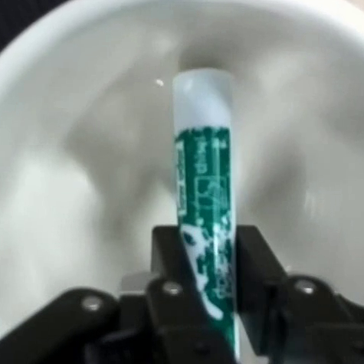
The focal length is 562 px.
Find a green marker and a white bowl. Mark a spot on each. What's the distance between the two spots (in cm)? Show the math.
Green marker: at (205, 176), depth ≈ 15.7 cm
White bowl: at (36, 214), depth ≈ 17.4 cm
Difference in the image plane ≈ 5.0 cm
Depth difference = 17.4 - 15.7 = 1.7 cm
Total distance = √(difference in the image plane² + depth difference²) = √(5.0² + 1.7²) = 5.3 cm
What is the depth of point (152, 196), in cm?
19.1
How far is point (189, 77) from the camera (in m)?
0.157
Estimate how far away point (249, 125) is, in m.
0.179
